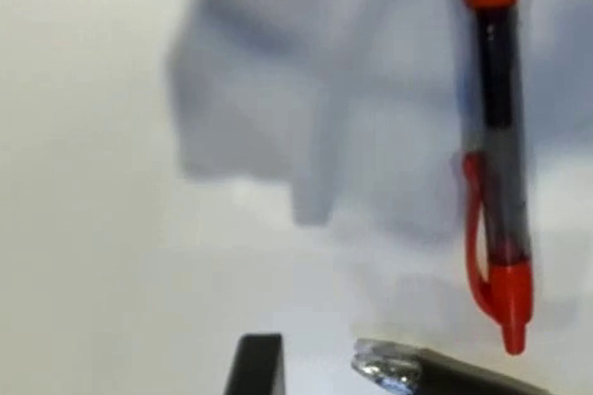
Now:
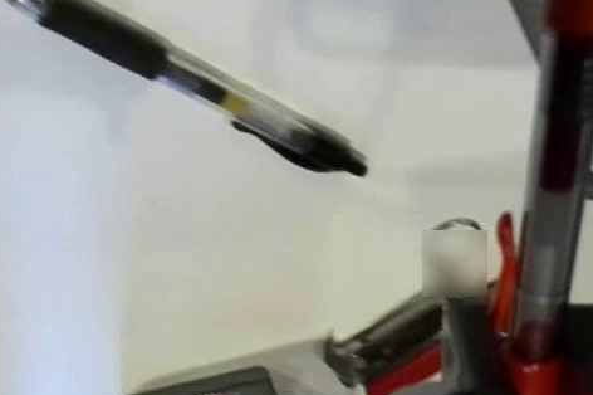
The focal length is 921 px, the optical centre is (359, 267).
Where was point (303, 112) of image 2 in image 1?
out of view
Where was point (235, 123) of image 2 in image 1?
out of view
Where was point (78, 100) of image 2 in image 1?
out of view
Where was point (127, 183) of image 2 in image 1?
out of view
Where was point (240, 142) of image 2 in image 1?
out of view
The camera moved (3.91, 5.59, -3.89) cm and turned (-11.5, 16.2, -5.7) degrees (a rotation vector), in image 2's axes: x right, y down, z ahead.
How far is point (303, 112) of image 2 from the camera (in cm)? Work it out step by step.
In image 1: out of view, so can't triangulate
Depth by eye ≈ 32.7 cm
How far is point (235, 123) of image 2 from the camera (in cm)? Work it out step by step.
In image 1: out of view, so can't triangulate
Depth by eye ≈ 31.6 cm
